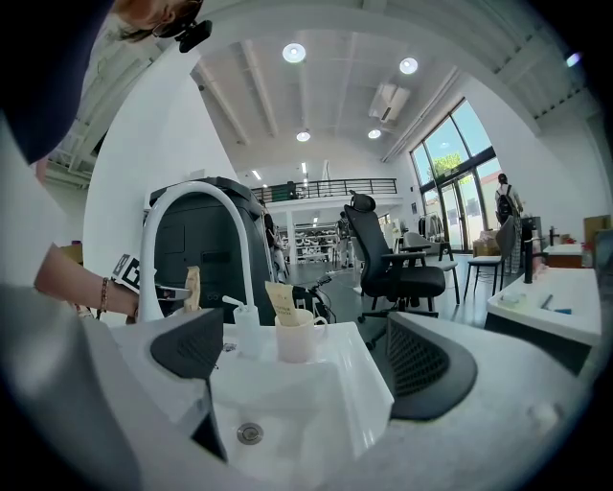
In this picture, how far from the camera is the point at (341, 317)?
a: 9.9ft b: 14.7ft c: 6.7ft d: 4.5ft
d
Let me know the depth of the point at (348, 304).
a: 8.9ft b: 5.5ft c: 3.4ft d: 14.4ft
b
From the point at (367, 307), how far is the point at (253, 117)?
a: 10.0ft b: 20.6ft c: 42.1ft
b
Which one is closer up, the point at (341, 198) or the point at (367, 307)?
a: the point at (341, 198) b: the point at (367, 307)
b
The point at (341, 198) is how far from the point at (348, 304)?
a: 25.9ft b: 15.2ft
b
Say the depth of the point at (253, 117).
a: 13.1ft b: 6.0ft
a
